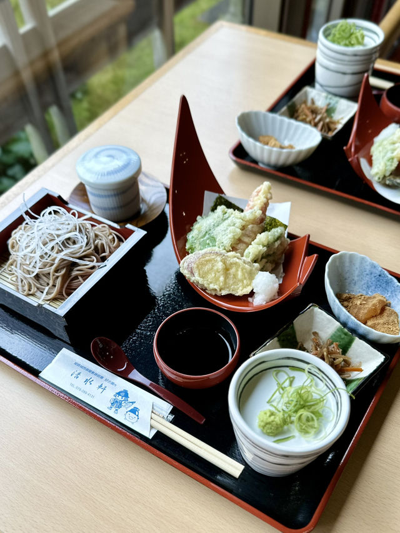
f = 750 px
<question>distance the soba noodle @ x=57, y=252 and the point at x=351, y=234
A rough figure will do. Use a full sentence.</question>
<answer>The estimated distance from the point at x=351, y=234 to the soba noodle @ x=57, y=252 is 0.30 m.</answer>
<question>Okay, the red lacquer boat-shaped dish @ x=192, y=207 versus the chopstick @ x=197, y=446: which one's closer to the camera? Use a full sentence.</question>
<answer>Of the red lacquer boat-shaped dish @ x=192, y=207 and the chopstick @ x=197, y=446, the one in front from the camera's view is the chopstick.</answer>
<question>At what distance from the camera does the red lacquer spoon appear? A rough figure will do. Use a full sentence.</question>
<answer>The estimated depth of the red lacquer spoon from the camera is 0.64 m.</answer>
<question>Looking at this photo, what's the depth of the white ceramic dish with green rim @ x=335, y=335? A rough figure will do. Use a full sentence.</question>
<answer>The white ceramic dish with green rim @ x=335, y=335 appears at a camera distance of 0.63 m.</answer>
